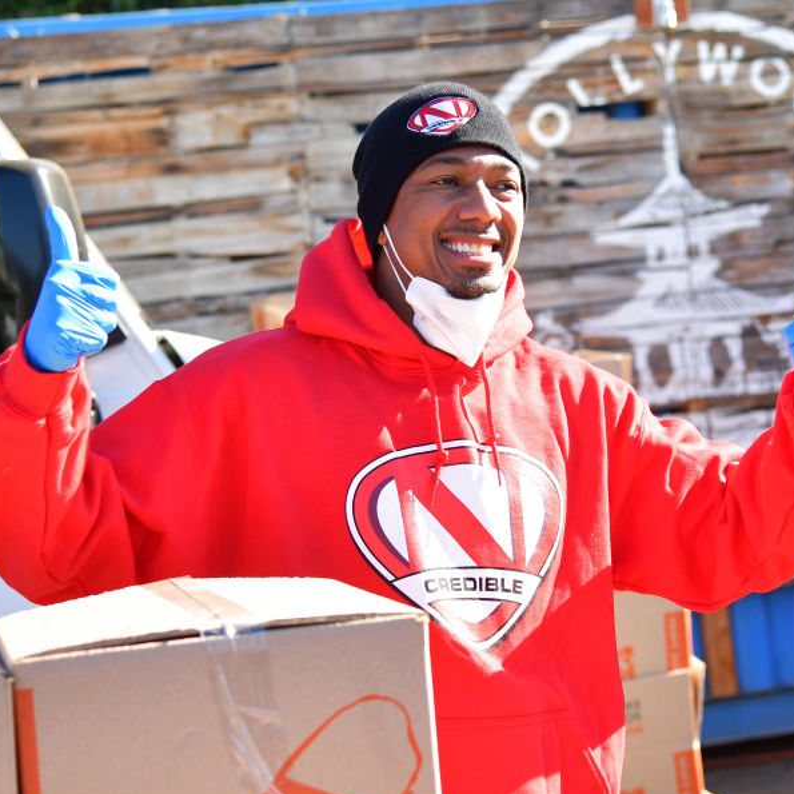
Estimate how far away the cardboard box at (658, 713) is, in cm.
454.3
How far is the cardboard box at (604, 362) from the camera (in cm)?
452.3
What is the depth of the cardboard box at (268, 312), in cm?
484.0
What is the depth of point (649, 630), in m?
4.57
